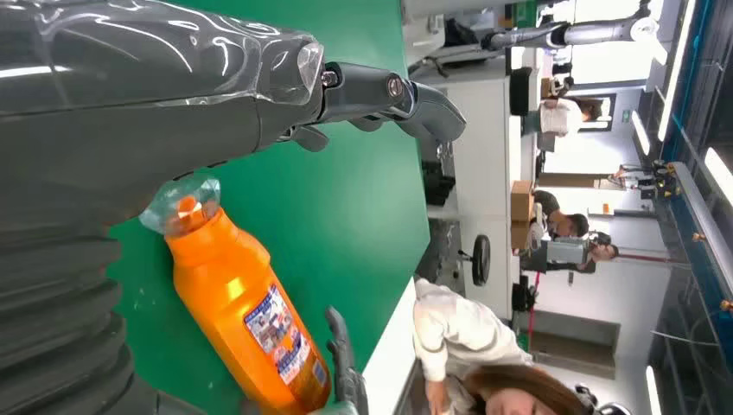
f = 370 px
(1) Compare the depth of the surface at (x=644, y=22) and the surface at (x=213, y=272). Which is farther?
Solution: Of the surface at (x=644, y=22) and the surface at (x=213, y=272), the more remote from the camera is the surface at (x=644, y=22).
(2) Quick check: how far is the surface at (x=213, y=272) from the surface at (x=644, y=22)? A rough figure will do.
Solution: The surface at (x=213, y=272) and the surface at (x=644, y=22) are 58in apart.
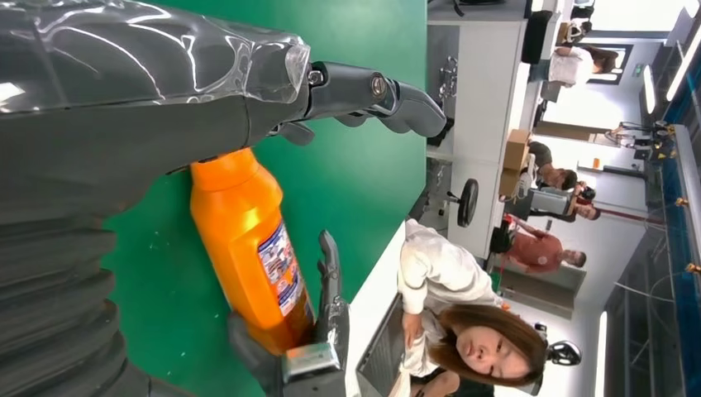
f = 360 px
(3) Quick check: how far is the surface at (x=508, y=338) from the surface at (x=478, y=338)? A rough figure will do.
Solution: The surface at (x=508, y=338) and the surface at (x=478, y=338) are 3in apart.
